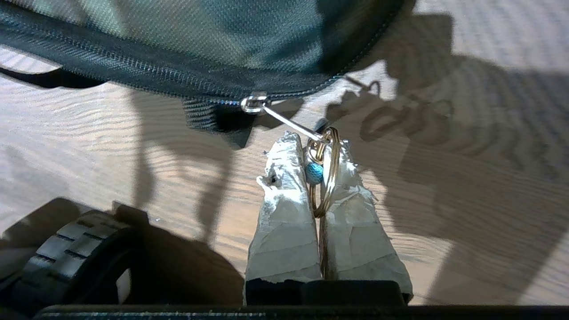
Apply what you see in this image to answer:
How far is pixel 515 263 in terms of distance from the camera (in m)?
0.29

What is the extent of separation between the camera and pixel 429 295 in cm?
33.0

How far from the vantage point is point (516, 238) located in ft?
0.92

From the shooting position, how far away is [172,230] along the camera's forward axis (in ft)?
1.29

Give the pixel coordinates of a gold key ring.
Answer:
(327,177)

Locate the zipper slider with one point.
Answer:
[253,104]

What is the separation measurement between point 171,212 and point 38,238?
10.36 inches

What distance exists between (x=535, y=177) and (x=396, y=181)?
118mm

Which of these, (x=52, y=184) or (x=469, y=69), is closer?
(x=469, y=69)

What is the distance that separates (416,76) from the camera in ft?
0.81

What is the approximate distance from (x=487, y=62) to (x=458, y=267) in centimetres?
21.1

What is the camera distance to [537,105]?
9.17 inches

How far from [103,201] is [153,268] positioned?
0.405 feet

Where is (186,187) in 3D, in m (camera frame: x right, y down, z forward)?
(-0.124, 0.032, 0.359)

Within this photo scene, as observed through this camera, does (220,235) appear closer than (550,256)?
No

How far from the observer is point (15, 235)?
0.47m

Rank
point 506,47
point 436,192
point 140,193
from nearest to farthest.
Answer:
point 506,47, point 436,192, point 140,193

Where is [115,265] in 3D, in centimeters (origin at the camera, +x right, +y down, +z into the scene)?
(-20.1, 12.2, 33.4)

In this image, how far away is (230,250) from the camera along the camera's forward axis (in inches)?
15.17
